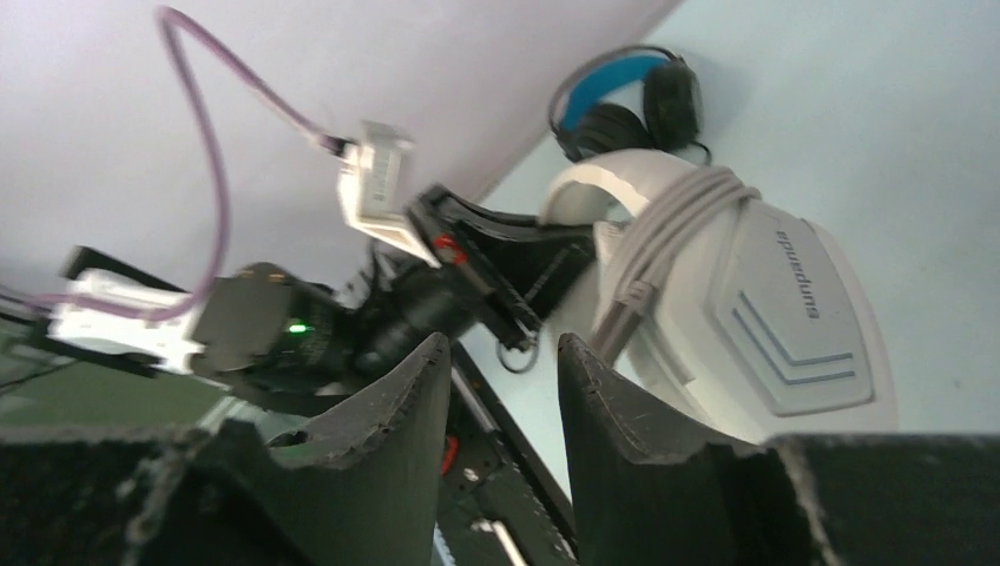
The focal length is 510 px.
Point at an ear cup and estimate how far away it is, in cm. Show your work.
Position in the image: (671, 94)
Opposite edges: (643, 106), (699, 106)
Apparent span = 699 − 643 = 56 px
Physical span ≈ 6.1 cm
Depth = focal length × physical span ÷ apparent span = 510 × 6.1 ÷ 56 = 55.6 cm
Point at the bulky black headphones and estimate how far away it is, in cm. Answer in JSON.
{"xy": [594, 126], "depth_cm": 57.6}
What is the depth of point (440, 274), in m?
0.274
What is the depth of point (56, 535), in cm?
3.1
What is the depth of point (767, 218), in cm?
20.3
